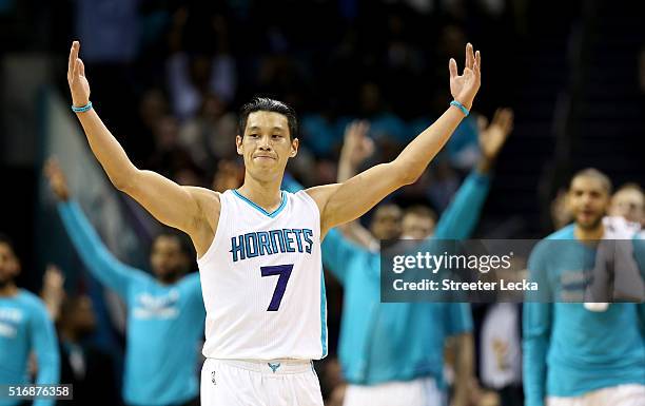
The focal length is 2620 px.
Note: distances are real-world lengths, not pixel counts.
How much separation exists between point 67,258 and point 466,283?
36.6 ft

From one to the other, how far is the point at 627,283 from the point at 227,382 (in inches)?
217

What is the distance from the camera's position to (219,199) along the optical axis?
12375mm

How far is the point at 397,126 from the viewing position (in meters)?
31.2

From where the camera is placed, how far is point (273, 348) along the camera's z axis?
12078 millimetres

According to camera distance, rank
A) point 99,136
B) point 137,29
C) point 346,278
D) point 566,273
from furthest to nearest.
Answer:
1. point 137,29
2. point 346,278
3. point 566,273
4. point 99,136

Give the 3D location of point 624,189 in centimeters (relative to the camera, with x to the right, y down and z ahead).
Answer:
(239, -11, 2078)

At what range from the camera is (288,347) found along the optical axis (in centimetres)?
1210

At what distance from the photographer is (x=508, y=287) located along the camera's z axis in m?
17.7

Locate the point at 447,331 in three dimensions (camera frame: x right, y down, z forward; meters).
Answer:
(1.00, 1.03, 20.95)

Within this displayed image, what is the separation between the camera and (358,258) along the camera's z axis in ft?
67.8

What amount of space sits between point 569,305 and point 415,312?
306 centimetres

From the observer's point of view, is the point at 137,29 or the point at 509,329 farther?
the point at 137,29

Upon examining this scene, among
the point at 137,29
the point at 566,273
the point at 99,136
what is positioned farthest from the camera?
the point at 137,29

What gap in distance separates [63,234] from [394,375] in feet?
31.2

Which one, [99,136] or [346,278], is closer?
[99,136]

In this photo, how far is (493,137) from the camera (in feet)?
61.8

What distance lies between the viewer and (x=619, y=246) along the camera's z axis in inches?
676

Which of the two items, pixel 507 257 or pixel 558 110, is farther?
pixel 558 110

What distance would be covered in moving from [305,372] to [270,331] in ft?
1.09

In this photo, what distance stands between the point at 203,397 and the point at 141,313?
9.47m

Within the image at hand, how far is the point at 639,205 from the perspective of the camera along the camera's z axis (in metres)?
20.2

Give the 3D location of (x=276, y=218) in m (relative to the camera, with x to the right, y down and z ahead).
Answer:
(-0.22, 0.07, 12.38)
